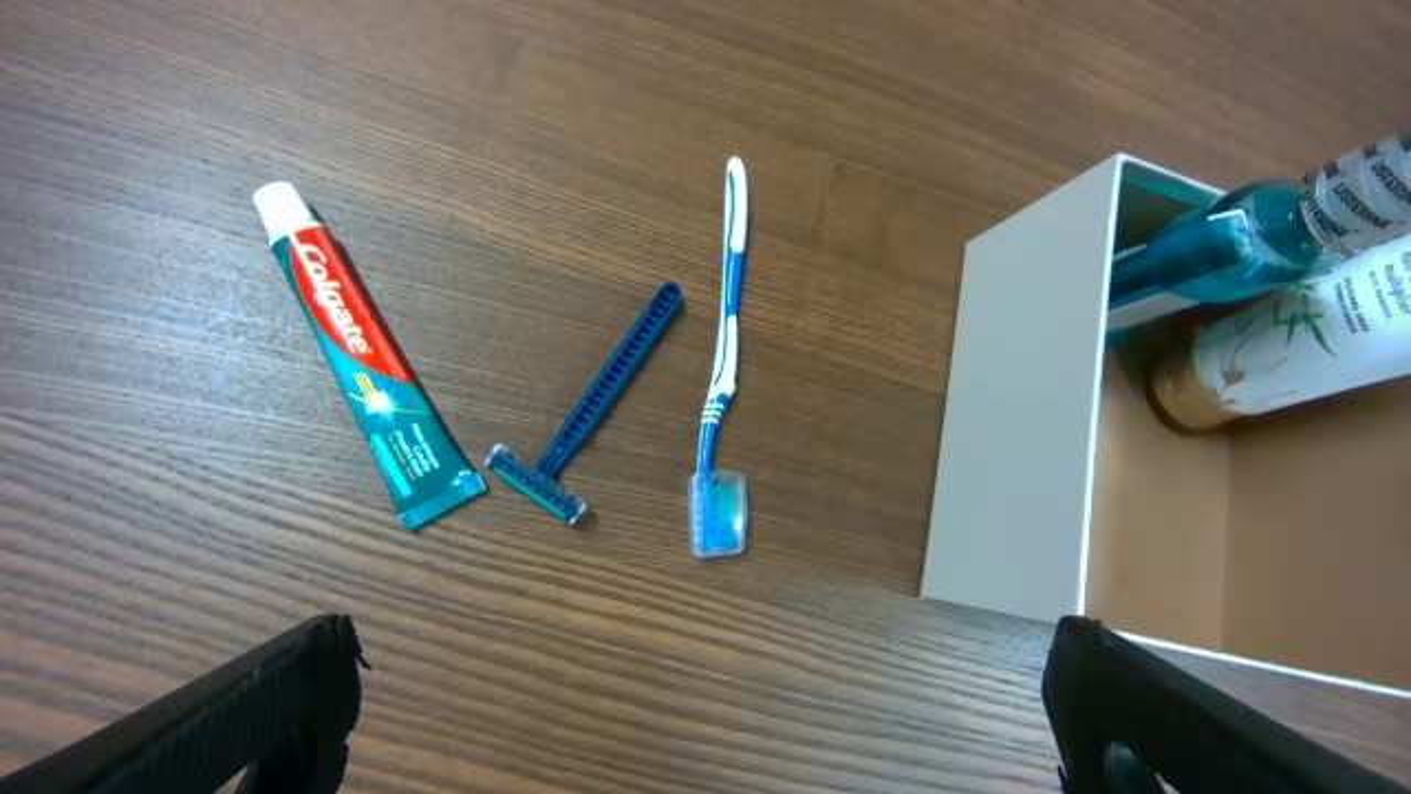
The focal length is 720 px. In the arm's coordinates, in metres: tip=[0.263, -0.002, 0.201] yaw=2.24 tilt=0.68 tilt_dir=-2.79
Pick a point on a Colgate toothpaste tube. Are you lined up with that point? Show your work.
Colgate toothpaste tube: pixel (367, 351)
Spot straight below the gripper: (577, 568)
Gap right in the image ~ -0.087 m
Gap up in the image ~ 0.084 m
Image right, in the arm's axes = (cos(yaw), sin(yaw)) = (cos(2.24), sin(2.24)) = (-0.620, 0.784)
Image up, in the arm's axes = (-sin(yaw), cos(yaw)) = (-0.784, -0.620)
Move = gap right * image right + gap up * image up = -0.087 * (-0.620, 0.784) + 0.084 * (-0.784, -0.620) = (-0.012, -0.120) m
Target = tip + move = (0.263, -0.002) + (-0.012, -0.120) = (0.251, -0.122) m
Length of the move = sqrt((-0.012)**2 + (-0.120)**2) = 0.121 m
Lined up (within 0.02 m)? 0.121 >= 0.02, so no
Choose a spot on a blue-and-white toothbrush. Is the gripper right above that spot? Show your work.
Blue-and-white toothbrush: pixel (722, 362)
Spot straight below the gripper: (577, 568)
Gap right in the image ~ 0.060 m
Gap up in the image ~ 0.092 m
Image right, in the arm's axes = (cos(yaw), sin(yaw)) = (cos(2.24), sin(2.24)) = (-0.620, 0.784)
Image up, in the arm's axes = (-sin(yaw), cos(yaw)) = (-0.784, -0.620)
Move = gap right * image right + gap up * image up = 0.060 * (-0.620, 0.784) + 0.092 * (-0.784, -0.620) = (-0.109, -0.010) m
Target = tip + move = (0.263, -0.002) + (-0.109, -0.010) = (0.154, -0.012) m
Length of the move = sqrt((-0.109)**2 + (-0.010)**2) = 0.109 m
Lined up (within 0.02 m)? 0.109 >= 0.02, so no
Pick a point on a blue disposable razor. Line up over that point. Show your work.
Blue disposable razor: pixel (589, 409)
Spot straight below the gripper: (577, 568)
Gap right in the image ~ 0.002 m
Gap up in the image ~ 0.067 m
Image right, in the arm's axes = (cos(yaw), sin(yaw)) = (cos(2.24), sin(2.24)) = (-0.620, 0.784)
Image up, in the arm's axes = (-sin(yaw), cos(yaw)) = (-0.784, -0.620)
Move = gap right * image right + gap up * image up = 0.002 * (-0.620, 0.784) + 0.067 * (-0.784, -0.620) = (-0.054, -0.040) m
Target = tip + move = (0.263, -0.002) + (-0.054, -0.040) = (0.209, -0.042) m
Length of the move = sqrt((-0.054)**2 + (-0.040)**2) = 0.067 m
Lined up before moving (within 0.02 m)? 0.067 >= 0.02, so no
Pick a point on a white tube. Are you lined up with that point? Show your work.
White tube: pixel (1334, 320)
Spot straight below the gripper: (577, 568)
Gap right in the image ~ 0.302 m
Gap up in the image ~ 0.106 m
Image right, in the arm's axes = (cos(yaw), sin(yaw)) = (cos(2.24), sin(2.24)) = (-0.620, 0.784)
Image up, in the arm's axes = (-sin(yaw), cos(yaw)) = (-0.784, -0.620)
Move = gap right * image right + gap up * image up = 0.302 * (-0.620, 0.784) + 0.106 * (-0.784, -0.620) = (-0.270, 0.171) m
Target = tip + move = (0.263, -0.002) + (-0.270, 0.171) = (-0.007, 0.169) m
Length of the move = sqrt((-0.270)**2 + 0.171**2) = 0.320 m
Lined up (within 0.02 m)? 0.320 >= 0.02, so no
